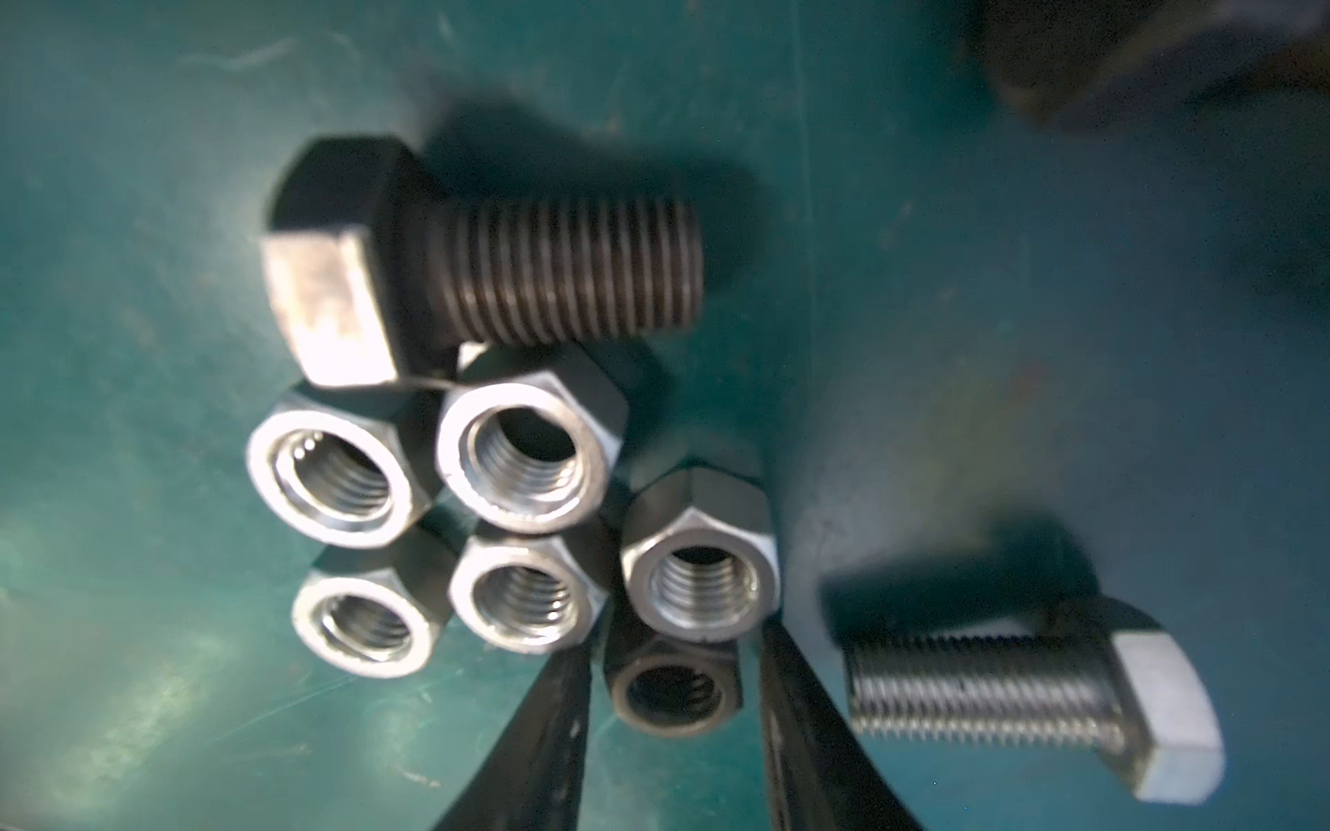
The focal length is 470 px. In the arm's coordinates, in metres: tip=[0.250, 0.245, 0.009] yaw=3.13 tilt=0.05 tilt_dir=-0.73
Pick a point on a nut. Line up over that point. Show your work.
Nut: at (699, 538)
Where the gripper would land: (685, 672)
Gap right in the image ≈ 0.002 m
Gap up in the image ≈ 0.040 m
Image right, in the arm's axes = (cos(yaw), sin(yaw)) = (cos(3.13), sin(3.13)) = (-1.000, 0.012)
Image up, in the arm's axes = (-sin(yaw), cos(yaw)) = (-0.012, -1.000)
Move = gap right × image right + gap up × image up = 0.002 × (-1.000, 0.012) + 0.040 × (-0.012, -1.000) = (-0.002, -0.040) m
Goal = tip + move = (0.250, 0.245) + (-0.002, -0.040) = (0.248, 0.205) m
Distance to move = √((-0.002)² + (-0.040)²) = 0.040 m
Lined up before the move (within 0.02 m)? 0.040 ≥ 0.02, so no
